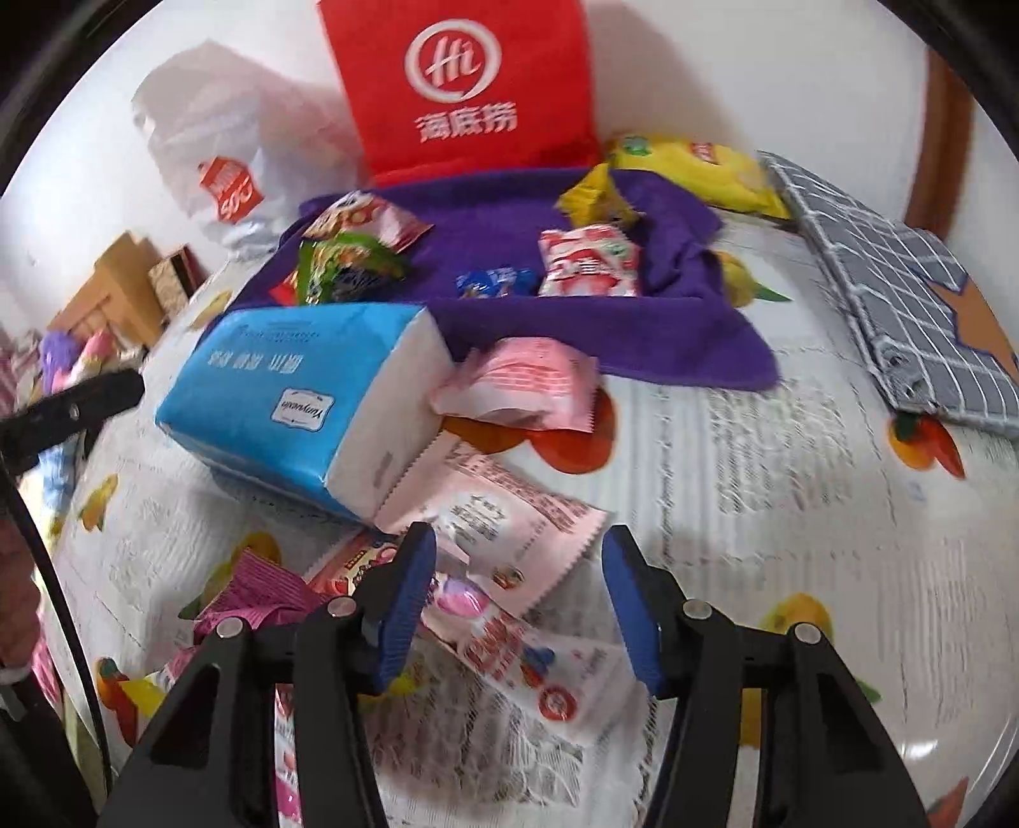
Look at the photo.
### If this photo were printed and then turned round through a full circle, which side would the purple towel at x=681, y=334 be on, left or right?
Right.

### Would the yellow chip bag at x=723, y=176 sit on the right once the photo is rotated through 180 degrees?
No.

